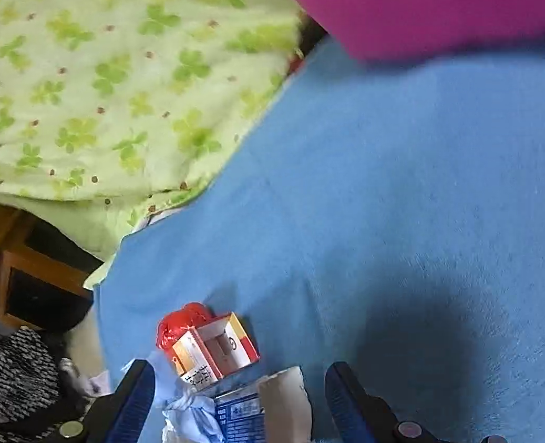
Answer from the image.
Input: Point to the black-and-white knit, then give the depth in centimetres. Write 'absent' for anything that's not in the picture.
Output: (6,382), 61 cm
